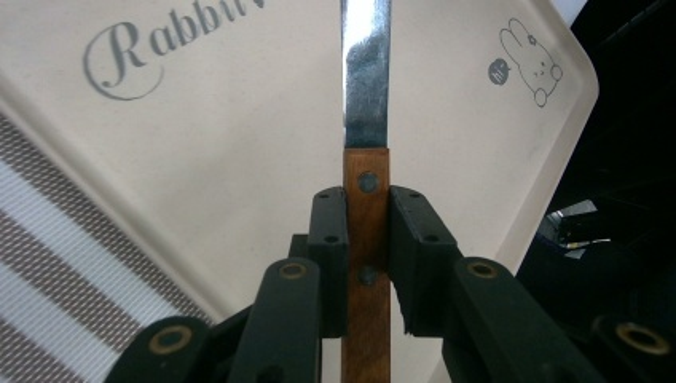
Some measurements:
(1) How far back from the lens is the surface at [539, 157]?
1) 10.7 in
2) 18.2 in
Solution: 1) 10.7 in
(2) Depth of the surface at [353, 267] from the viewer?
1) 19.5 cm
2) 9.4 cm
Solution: 2) 9.4 cm
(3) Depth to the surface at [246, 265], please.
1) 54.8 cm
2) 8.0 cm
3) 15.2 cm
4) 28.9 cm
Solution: 3) 15.2 cm
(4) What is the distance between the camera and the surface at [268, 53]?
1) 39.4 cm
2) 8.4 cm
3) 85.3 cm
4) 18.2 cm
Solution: 4) 18.2 cm
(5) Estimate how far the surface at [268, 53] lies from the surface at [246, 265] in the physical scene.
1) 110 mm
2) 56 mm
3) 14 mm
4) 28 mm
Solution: 1) 110 mm
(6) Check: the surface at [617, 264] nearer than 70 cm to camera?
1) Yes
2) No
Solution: 1) Yes
